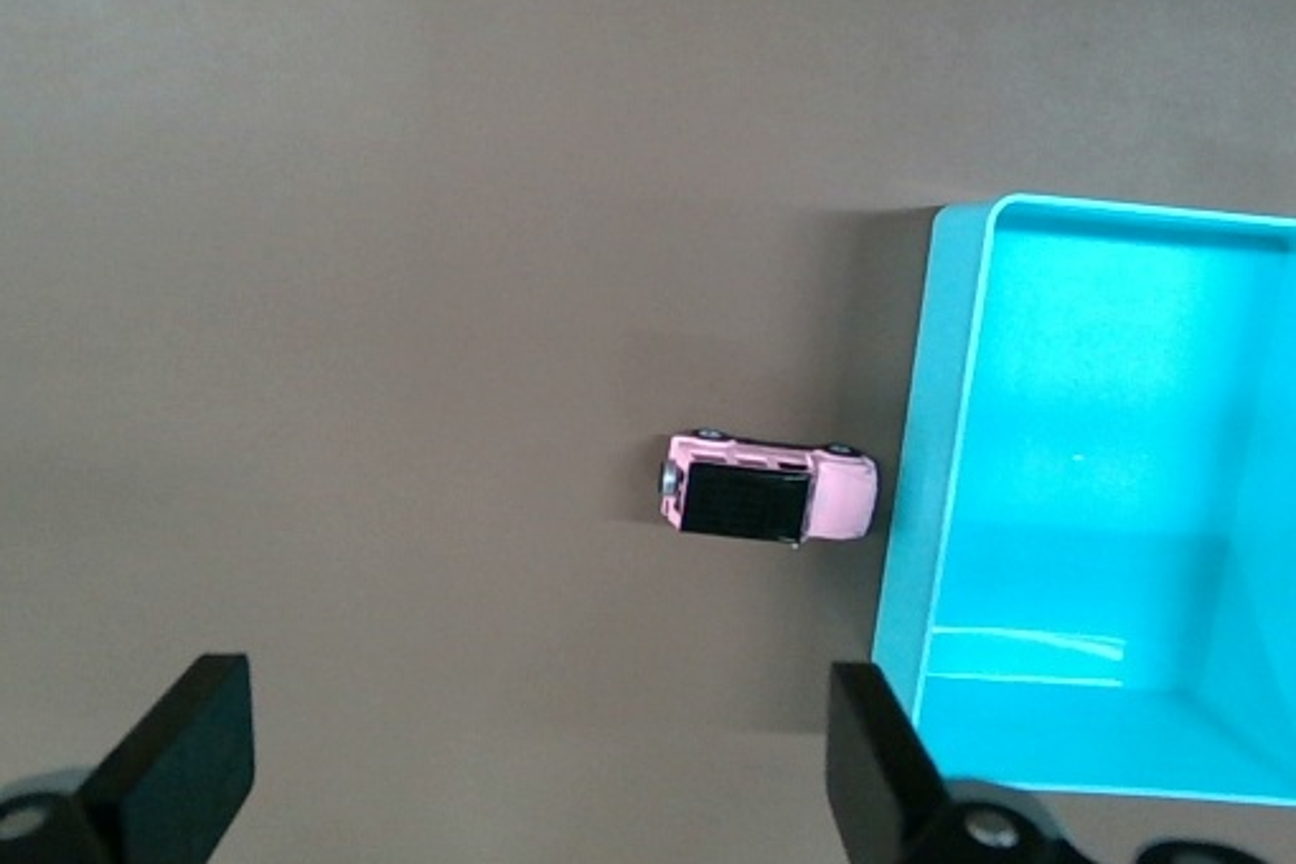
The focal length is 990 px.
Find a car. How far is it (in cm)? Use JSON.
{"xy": [722, 484], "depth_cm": 55.5}
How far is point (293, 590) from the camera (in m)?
0.601
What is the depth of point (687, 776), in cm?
63.4
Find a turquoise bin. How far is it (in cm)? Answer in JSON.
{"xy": [1162, 407], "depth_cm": 60.2}
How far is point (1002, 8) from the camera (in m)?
0.558
